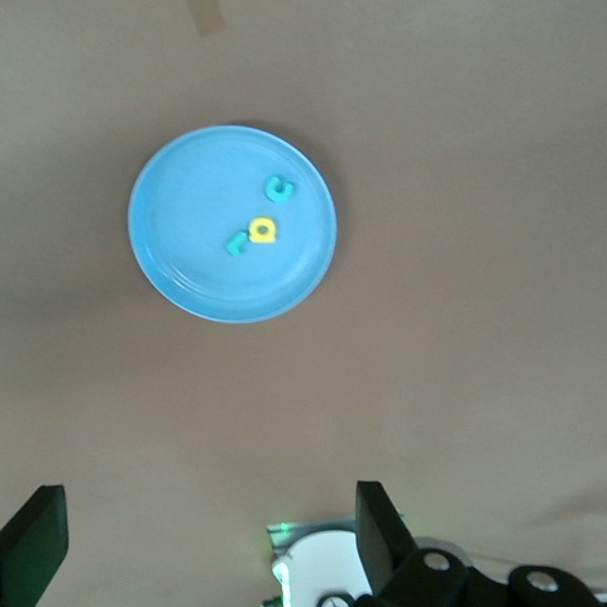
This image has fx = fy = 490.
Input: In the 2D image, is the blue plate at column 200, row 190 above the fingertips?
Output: Yes.
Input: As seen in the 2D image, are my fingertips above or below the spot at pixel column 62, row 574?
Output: Above.
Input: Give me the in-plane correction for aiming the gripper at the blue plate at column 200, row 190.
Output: Left 0.033 m, then up 0.148 m.
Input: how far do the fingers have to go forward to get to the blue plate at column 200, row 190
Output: 0.319 m.
